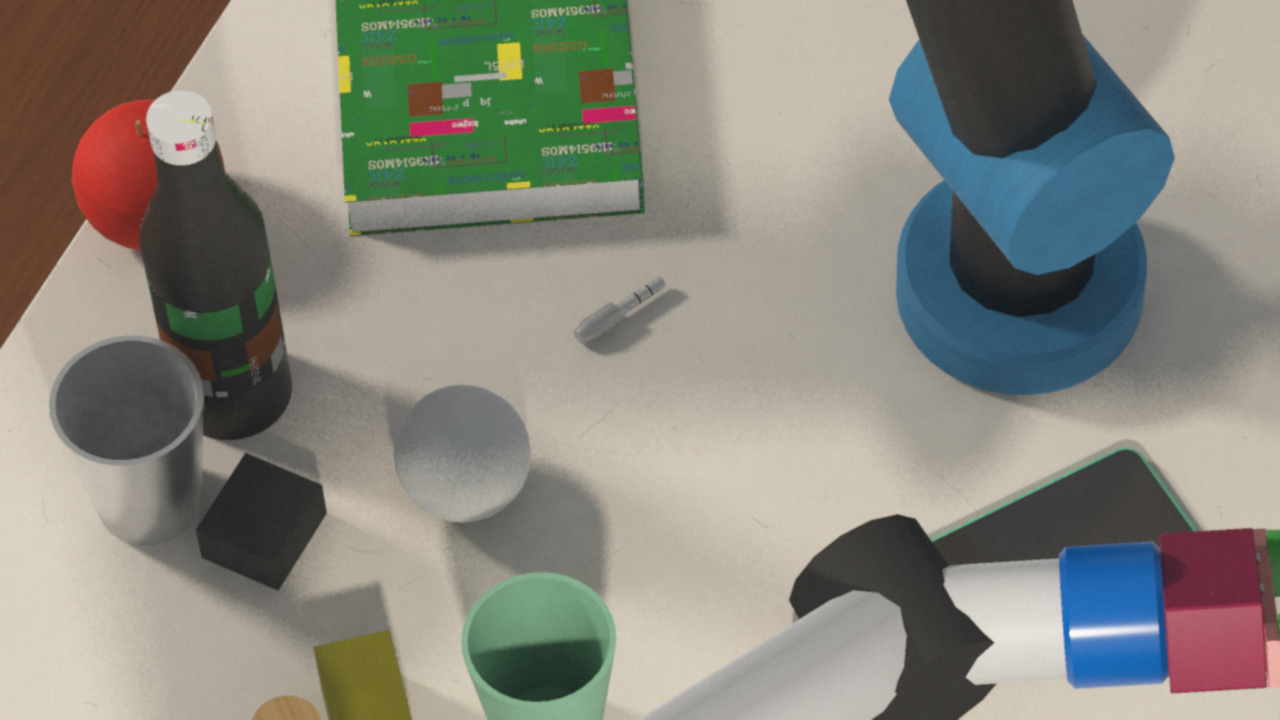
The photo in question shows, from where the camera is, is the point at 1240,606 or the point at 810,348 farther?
the point at 810,348

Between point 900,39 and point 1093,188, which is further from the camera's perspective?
point 900,39

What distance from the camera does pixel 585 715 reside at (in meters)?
2.115

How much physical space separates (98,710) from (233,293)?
8.31 inches

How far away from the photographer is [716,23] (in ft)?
7.897

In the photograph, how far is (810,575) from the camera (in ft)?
6.378

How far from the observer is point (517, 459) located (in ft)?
7.246

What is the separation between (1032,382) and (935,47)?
0.255 m

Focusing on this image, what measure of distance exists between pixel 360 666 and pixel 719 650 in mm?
176

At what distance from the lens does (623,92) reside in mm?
2346

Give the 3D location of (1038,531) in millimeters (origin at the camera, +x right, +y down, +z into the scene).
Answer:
(193, 83, 2223)

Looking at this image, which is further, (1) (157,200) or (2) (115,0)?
(2) (115,0)

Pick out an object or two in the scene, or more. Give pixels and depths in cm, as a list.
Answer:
- cup [540, 649]: 216.7 cm
- block [261, 521]: 221.8 cm

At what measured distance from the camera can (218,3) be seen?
352.5 cm

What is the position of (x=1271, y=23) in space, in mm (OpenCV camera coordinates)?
(330, -176, 2396)

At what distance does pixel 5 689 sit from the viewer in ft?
7.225

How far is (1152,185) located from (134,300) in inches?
20.53

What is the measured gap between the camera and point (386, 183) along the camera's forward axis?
2.320 meters
